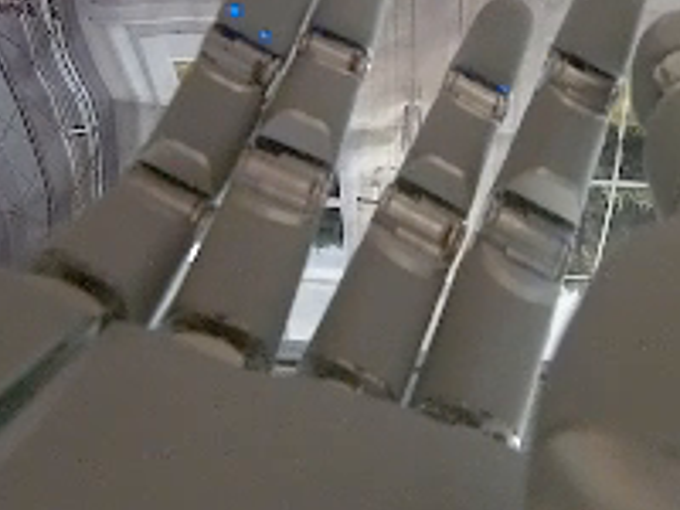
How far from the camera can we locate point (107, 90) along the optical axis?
30.96 inches

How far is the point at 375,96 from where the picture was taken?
0.690m

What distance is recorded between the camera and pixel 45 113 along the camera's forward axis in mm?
827

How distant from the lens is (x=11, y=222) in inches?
36.84

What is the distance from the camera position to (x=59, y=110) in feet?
2.684

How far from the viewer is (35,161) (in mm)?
871

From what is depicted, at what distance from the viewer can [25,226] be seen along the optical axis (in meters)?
0.931
